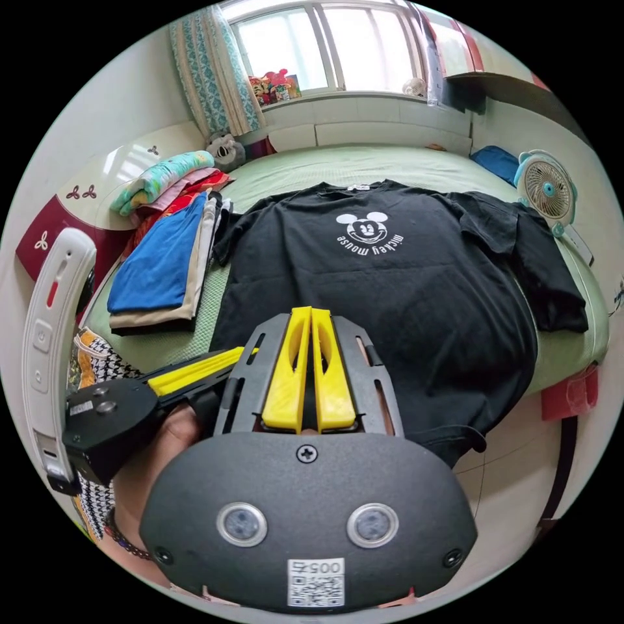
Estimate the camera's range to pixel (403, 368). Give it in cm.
19.6
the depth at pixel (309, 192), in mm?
437
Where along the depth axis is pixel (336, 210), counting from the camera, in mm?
373
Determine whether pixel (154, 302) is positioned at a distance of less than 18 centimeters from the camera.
No
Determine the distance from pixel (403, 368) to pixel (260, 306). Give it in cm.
21.8
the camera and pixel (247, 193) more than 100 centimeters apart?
No
